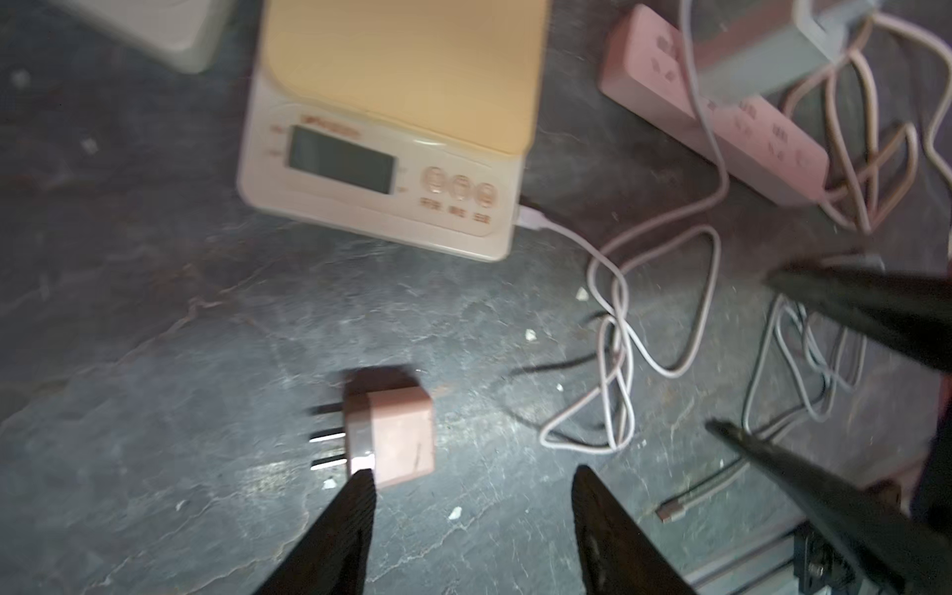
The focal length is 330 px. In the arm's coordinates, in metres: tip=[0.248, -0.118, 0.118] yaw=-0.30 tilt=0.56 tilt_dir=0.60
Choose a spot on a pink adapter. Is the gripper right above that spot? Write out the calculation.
Pink adapter: at (394, 438)
Where the gripper would land: (410, 387)
Offset right in the image ≈ -0.010 m
Offset up in the image ≈ -0.020 m
Image right, in the arm's axes = (cos(yaw), sin(yaw)) = (cos(-0.30), sin(-0.30)) = (0.955, -0.296)
Image up, in the arm's axes = (-sin(yaw), cos(yaw)) = (0.296, 0.955)
Move = offset right * image right + offset up * image up = -0.010 * (0.955, -0.296) + (-0.020) * (0.296, 0.955) = (-0.015, -0.016) m
Goal = tip + move = (0.248, -0.118) + (-0.015, -0.016) = (0.233, -0.134) m
Distance to move = sqrt((-0.015)^2 + (-0.016)^2) = 0.022 m
Lined up (within 0.02 m)? 0.022 >= 0.02, so no
